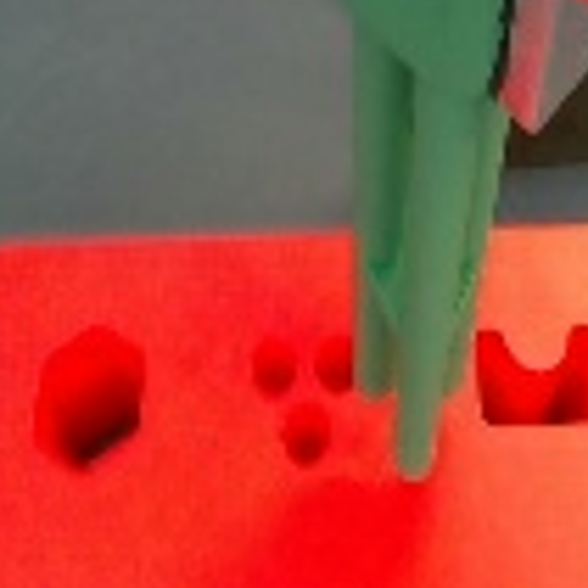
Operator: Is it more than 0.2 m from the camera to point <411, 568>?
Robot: Yes
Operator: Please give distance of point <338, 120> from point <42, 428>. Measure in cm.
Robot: 16.5 cm
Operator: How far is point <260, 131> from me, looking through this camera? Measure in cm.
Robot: 38.4 cm
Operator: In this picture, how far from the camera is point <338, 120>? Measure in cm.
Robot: 38.5 cm
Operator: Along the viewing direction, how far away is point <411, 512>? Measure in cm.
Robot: 26.3 cm
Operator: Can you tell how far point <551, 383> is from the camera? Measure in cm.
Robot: 28.9 cm
